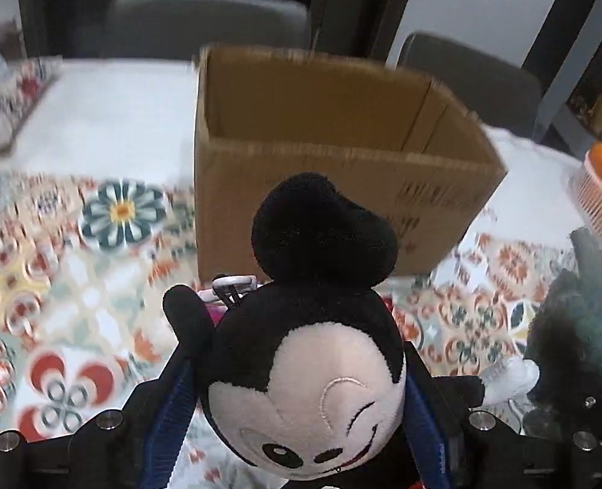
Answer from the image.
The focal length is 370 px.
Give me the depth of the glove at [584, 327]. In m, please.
0.117 metres
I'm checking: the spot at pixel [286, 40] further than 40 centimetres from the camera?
yes
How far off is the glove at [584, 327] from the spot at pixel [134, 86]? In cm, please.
59.9 centimetres
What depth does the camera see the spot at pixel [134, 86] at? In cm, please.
49.7 centimetres
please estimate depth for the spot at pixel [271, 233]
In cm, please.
9.0 centimetres
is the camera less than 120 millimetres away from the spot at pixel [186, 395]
yes
